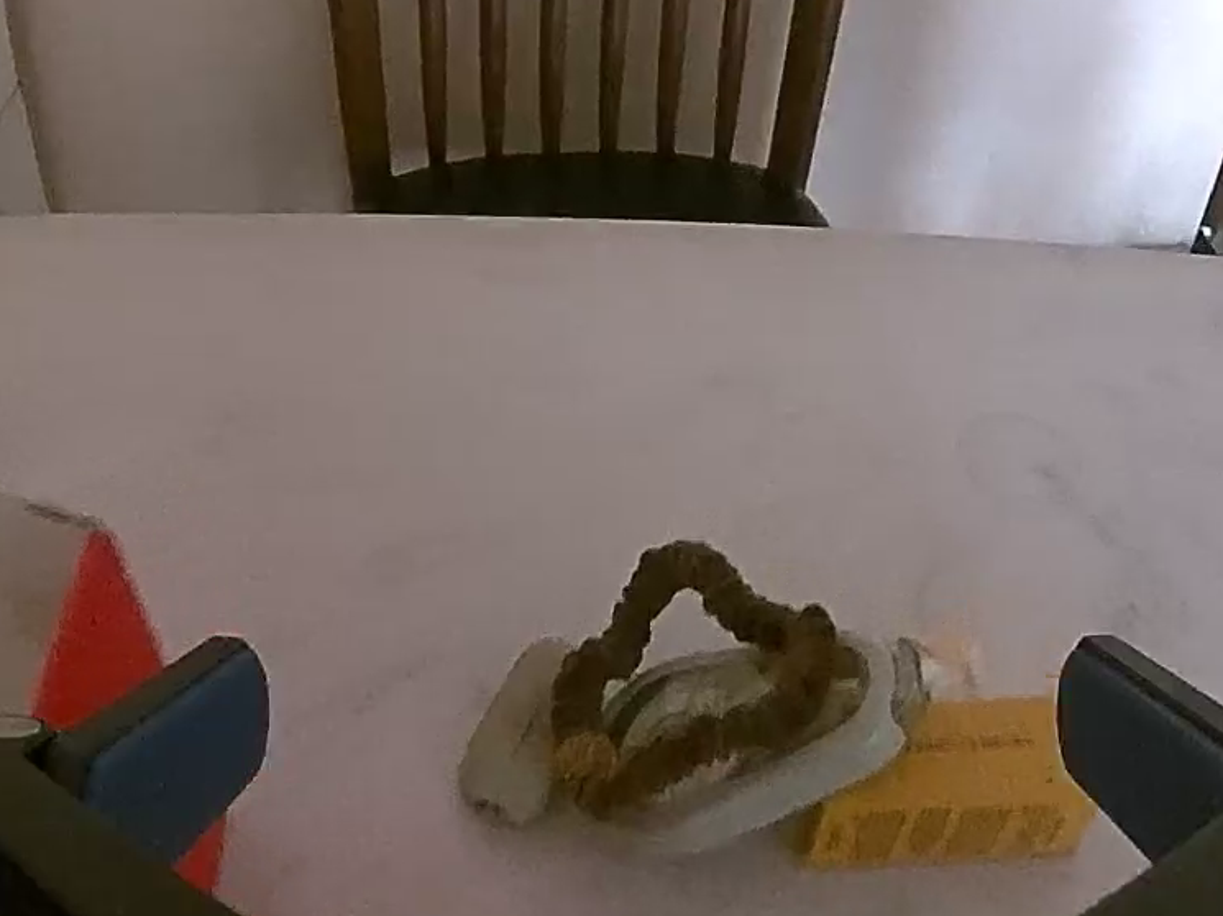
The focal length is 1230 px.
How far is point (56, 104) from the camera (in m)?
1.097
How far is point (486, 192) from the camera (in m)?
1.065
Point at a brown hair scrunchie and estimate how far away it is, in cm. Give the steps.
Location: (801, 649)
Endpoints: (578, 806), (764, 598)
Span in pixels = sqrt((764 - 578)**2 + (806 - 598)**2) = 279 px
True span ~ 6.4 cm
Distance = focal length * true span / span in pixels = 1230 * 6.4 / 279 = 28.2 cm
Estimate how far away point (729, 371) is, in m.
0.418
